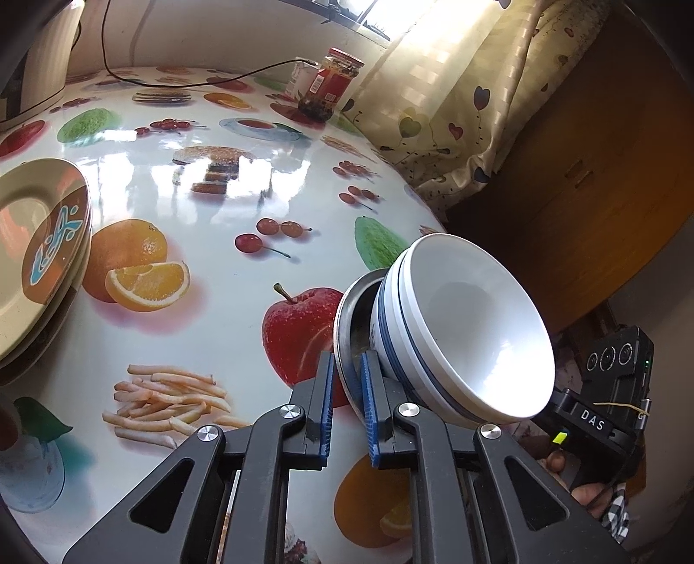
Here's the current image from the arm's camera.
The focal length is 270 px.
Point <396, 437> is how far from point <511, 151> (cm)? Digits only. 110.5
Tell me whether point <250, 383> is closer to the camera than point <396, 437>. no
How far away from the viewer does point <316, 455> sit (cm)? Digits only. 6.5
How much distance separates the camera from point <400, 66> (cm)? Digits only. 43.3
between point <328, 468> and point <470, 201> which is further from camera point <470, 201>
